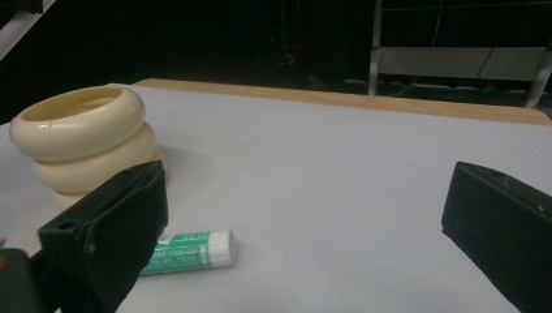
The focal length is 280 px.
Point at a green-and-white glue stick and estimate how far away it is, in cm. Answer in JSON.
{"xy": [188, 251], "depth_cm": 19.3}
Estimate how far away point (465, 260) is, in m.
0.188
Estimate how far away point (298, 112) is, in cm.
40.9
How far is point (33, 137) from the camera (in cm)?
20.8
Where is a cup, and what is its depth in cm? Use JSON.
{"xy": [85, 140], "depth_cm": 21.6}
